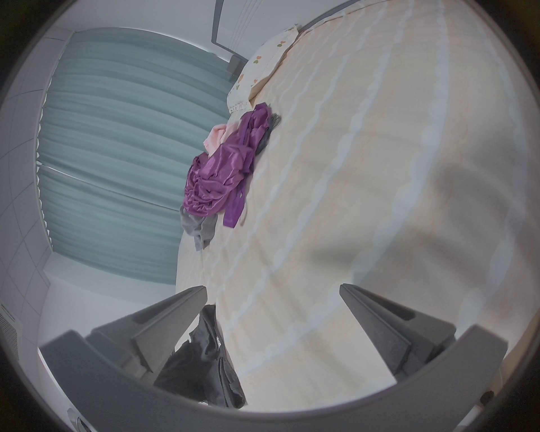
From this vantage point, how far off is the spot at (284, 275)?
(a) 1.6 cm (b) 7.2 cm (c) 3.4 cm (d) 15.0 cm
d
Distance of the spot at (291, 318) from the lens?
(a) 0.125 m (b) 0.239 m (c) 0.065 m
a
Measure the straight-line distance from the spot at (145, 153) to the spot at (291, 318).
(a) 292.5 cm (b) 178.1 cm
b
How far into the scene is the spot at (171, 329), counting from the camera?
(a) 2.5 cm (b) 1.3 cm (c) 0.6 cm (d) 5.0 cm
d
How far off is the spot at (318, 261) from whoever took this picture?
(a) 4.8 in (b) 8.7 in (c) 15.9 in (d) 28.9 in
a
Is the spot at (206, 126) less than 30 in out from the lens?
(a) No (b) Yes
a
